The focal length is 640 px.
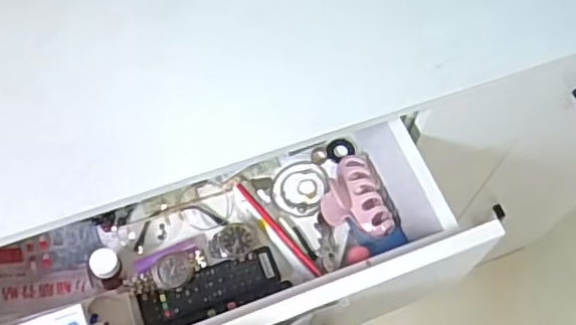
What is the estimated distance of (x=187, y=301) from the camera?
69.1 centimetres

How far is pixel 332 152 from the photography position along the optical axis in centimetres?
80.2

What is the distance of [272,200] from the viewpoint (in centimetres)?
76.9

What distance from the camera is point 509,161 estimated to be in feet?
4.46

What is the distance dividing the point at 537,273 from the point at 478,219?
1.528 ft

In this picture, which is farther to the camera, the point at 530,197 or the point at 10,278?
the point at 530,197

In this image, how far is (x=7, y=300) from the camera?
661 mm

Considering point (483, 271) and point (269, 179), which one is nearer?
point (269, 179)

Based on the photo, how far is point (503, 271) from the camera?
1554 mm

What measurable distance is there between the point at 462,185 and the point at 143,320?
573mm

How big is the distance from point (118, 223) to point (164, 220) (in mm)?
56

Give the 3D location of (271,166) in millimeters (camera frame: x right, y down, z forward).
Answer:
(-20, 5, 787)

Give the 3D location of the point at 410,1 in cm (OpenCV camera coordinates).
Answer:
(14.2, -18.6, 75.1)

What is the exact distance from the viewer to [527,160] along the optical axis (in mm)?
1339

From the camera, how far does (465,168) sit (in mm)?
1013

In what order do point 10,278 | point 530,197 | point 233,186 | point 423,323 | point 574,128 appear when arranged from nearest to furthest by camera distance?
point 10,278, point 233,186, point 574,128, point 530,197, point 423,323

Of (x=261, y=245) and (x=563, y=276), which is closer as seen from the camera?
(x=261, y=245)

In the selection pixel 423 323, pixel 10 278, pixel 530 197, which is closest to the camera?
pixel 10 278

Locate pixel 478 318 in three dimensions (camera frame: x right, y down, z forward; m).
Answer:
(0.470, 0.384, 1.560)

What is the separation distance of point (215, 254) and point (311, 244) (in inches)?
4.42

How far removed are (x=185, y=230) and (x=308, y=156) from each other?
0.576 ft

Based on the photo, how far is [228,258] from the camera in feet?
2.33

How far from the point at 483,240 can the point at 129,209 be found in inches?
15.76
